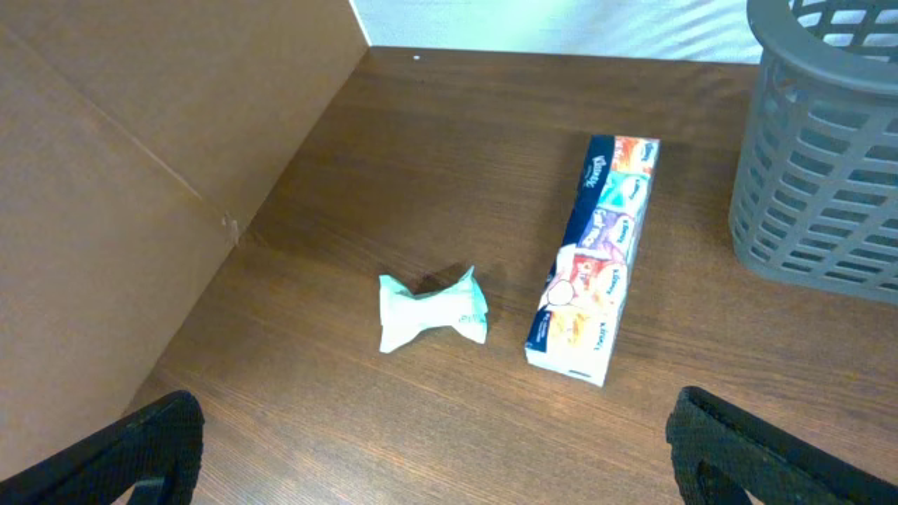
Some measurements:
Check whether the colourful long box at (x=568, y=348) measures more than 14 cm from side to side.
No.

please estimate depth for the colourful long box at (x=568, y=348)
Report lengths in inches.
The colourful long box at (x=568, y=348) sits about 15.9 in away.

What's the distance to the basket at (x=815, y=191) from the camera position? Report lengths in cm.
The basket at (x=815, y=191) sits about 29.9 cm away.

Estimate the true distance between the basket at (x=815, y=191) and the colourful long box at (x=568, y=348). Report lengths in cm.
Straight line: 21.4 cm.

